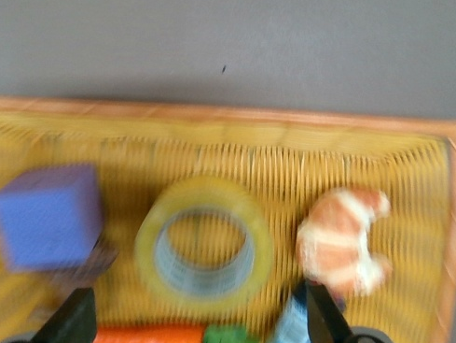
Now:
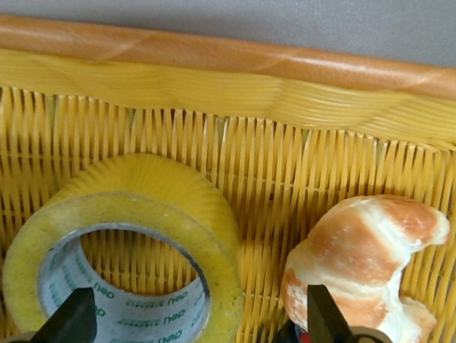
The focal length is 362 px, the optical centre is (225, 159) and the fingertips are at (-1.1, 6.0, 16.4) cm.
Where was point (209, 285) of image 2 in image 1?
[253, 241]
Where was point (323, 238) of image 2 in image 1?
[317, 213]
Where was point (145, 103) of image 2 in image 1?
[208, 141]
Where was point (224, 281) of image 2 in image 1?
[262, 239]
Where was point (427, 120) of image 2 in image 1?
[364, 141]
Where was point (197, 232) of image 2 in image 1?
[245, 211]
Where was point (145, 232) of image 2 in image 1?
[214, 214]
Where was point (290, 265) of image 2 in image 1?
[300, 233]
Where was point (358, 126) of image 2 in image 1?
[331, 147]
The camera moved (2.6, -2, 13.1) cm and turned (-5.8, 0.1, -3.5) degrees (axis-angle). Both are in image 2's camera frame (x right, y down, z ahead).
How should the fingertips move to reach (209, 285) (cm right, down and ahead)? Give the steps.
Same point in image 1: (253, 241)
Lens distortion: small
With the camera's turn undone = (253, 241) rotated by (5.8, -0.1, 3.5) degrees = (248, 205)
Parallax in y = 205 - 285 = -80 px
Pixels from centre = 205 - 159 = 46 px
Depth = (focal length * move down - pixels from centre * move ahead) / parallax = (362 * (-2) - 46 * 13.1) / (-80) = (-724 - 602.6) / (-80) = -1326.6 / (-80) = 16.6 cm
Right of the camera = (x - centre x) * depth / focal length = (209 - 225) * 16.6 / 362 = -0.7 cm
Down from the camera = (y - centre y) * depth / focal length = (285 - 159) * 16.6 / 362 = 5.8 cm
From the fingertips = (right, down, depth) - fingertips = (-0.7, 5.8, 16.6) - (-1.1, 6.0, 16.4) = (0.4, -0.2, 0.2) cm
If I closed now, would that point be between the fingertips? yes
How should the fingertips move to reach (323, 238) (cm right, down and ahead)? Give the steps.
Same point in image 1: (317, 213)
Lens distortion: small
With the camera's turn undone = (317, 213) rotated by (5.8, -0.1, 3.5) degrees = (313, 181)
Parallax in y = 181 - 238 = -57 px
Pixels from centre = 181 - 159 = 22 px
Depth = (focal length * move down - pixels from centre * move ahead) / parallax = (362 * (-2) - 22 * 13.1) / (-57) = (-724 - 288.2) / (-57) = -1012.2 / (-57) = 17.8 cm
Right of the camera = (x - centre x) * depth / focal length = (323 - 225) * 17.8 / 362 = 4.8 cm
Down from the camera = (y - centre y) * depth / focal length = (238 - 159) * 17.8 / 362 = 3.9 cm
From the fingertips = (right, down, depth) - fingertips = (4.8, 3.9, 17.8) - (-1.1, 6.0, 16.4) = (5.9, -2.1, 1.4) cm
If I closed now, would that point be between the fingertips? no
